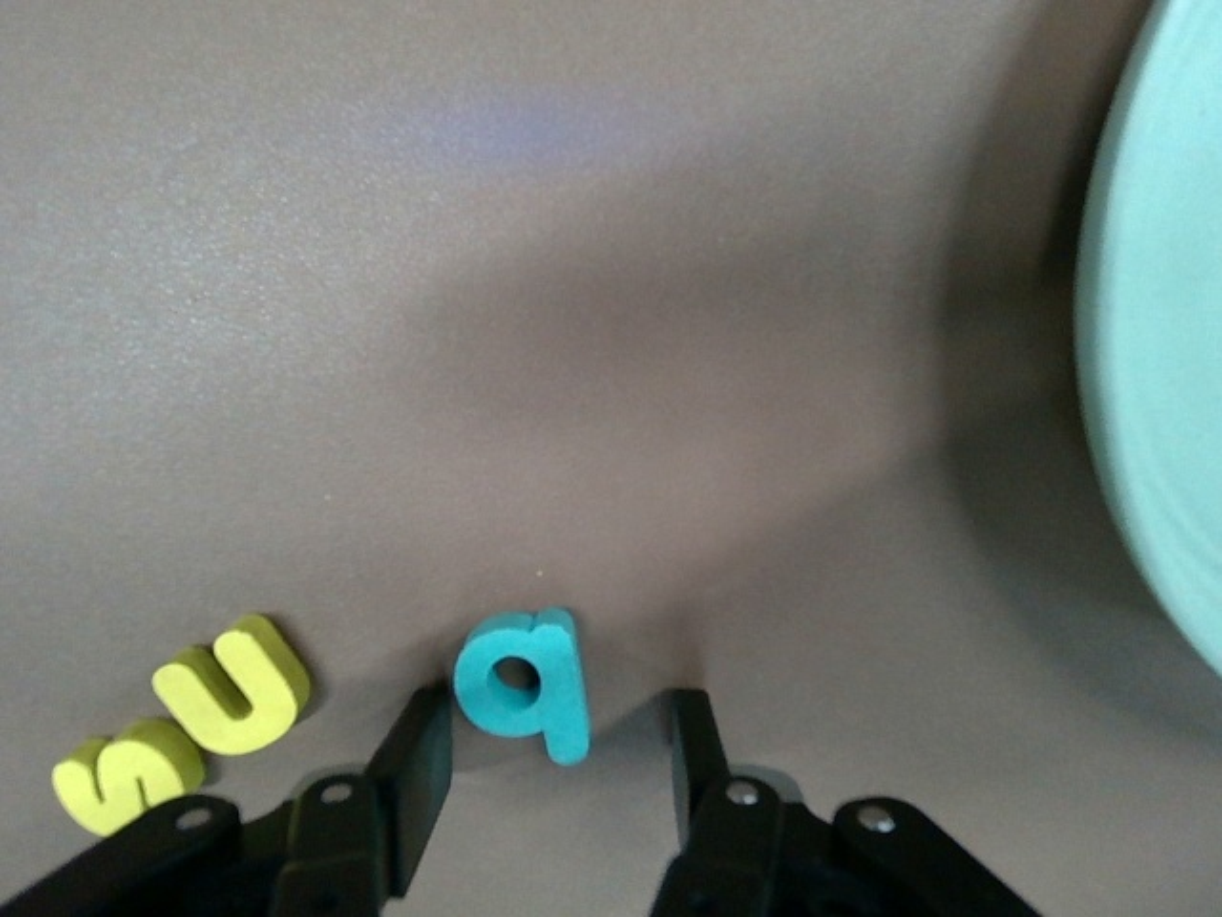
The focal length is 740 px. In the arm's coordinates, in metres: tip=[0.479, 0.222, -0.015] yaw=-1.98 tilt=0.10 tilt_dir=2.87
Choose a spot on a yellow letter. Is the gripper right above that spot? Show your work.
Yellow letter: pixel (235, 705)
Going straight down, the gripper lands at: (567, 730)
Gap right in the image ≈ -0.065 m
Gap up in the image ≈ 0.014 m
Image right, in the arm's axes = (cos(yaw), sin(yaw)) = (cos(-1.98), sin(-1.98)) = (-0.398, -0.917)
Image up, in the arm's axes = (-sin(yaw), cos(yaw)) = (0.917, -0.398)
Move = gap right * image right + gap up * image up = -0.065 * (-0.398, -0.917) + 0.014 * (0.917, -0.398) = (0.039, 0.054) m
Goal = tip + move = (0.479, 0.222) + (0.039, 0.054) = (0.518, 0.276) m
Distance to move = sqrt(0.039^2 + 0.054^2) = 0.067 m
Lined up (within 0.02 m)? 0.067 >= 0.02, so no
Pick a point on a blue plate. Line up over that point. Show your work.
Blue plate: pixel (1131, 411)
Going straight down, the gripper lands at: (567, 730)
Gap right in the image ≈ 0.092 m
Gap up in the image ≈ 0.075 m
Image right, in the arm's axes = (cos(yaw), sin(yaw)) = (cos(-1.98), sin(-1.98)) = (-0.398, -0.917)
Image up, in the arm's axes = (-sin(yaw), cos(yaw)) = (0.917, -0.398)
Move = gap right * image right + gap up * image up = 0.092 * (-0.398, -0.917) + 0.075 * (0.917, -0.398) = (0.032, -0.114) m
Goal = tip + move = (0.479, 0.222) + (0.032, -0.114) = (0.511, 0.108) m
Distance to move = sqrt(0.032^2 + (-0.114)^2) = 0.118 m
Already lined up (within 0.02 m)? 0.118 >= 0.02, so no
